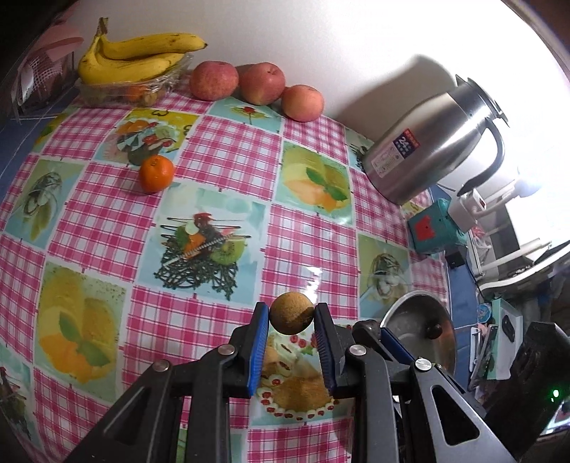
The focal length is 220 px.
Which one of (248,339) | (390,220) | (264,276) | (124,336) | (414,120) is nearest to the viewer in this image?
(248,339)

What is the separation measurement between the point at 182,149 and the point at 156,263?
0.477 feet

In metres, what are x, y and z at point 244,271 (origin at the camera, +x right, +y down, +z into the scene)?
(-0.043, 0.020, 0.213)

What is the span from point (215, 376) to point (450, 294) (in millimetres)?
470

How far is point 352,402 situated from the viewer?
20.6 centimetres

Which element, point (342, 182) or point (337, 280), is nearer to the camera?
point (337, 280)

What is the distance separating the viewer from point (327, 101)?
34.9 cm

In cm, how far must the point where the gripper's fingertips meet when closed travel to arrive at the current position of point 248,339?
4.7

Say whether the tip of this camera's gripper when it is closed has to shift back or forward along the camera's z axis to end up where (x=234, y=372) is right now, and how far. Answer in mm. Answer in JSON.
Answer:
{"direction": "back", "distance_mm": 60}

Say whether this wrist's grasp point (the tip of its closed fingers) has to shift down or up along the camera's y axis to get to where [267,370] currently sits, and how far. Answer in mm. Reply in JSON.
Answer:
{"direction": "down", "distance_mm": 81}

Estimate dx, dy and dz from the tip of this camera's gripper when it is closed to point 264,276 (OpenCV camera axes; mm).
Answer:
(-24, -8, 88)

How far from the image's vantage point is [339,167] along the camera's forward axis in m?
0.329

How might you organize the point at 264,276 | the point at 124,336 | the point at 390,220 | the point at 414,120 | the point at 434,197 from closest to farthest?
the point at 124,336
the point at 264,276
the point at 414,120
the point at 390,220
the point at 434,197

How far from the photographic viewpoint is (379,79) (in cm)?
28.6

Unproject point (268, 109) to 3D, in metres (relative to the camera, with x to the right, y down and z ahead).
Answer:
(-0.034, -0.242, 0.318)

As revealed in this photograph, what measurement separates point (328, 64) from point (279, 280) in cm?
37.1

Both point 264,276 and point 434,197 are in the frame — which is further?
point 434,197

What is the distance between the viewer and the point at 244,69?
276mm

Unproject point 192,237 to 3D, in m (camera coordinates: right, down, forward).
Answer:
(-0.095, -0.013, 0.202)

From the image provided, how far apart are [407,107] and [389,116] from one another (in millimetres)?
45

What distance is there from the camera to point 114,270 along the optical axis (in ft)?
0.520

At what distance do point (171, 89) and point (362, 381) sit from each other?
40.7cm

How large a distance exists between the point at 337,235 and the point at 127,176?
0.269 m

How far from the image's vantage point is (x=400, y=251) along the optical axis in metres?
0.323

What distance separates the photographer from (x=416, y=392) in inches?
2.14

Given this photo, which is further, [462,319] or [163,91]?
[462,319]

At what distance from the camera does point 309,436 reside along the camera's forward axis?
0.173 m
